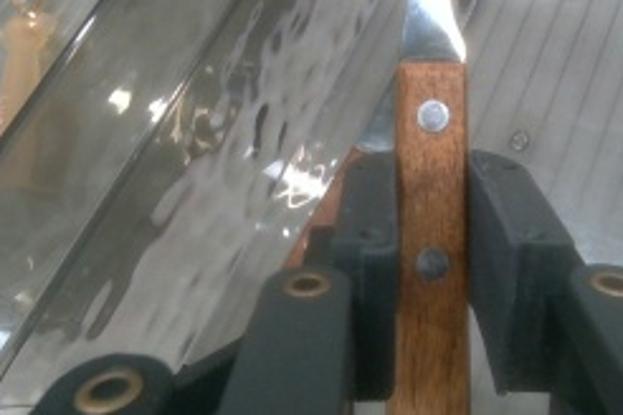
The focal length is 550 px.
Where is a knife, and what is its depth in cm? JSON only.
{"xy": [431, 198], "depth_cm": 8.8}
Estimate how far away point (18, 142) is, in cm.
13.7
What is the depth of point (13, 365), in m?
0.113
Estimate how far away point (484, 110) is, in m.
0.202
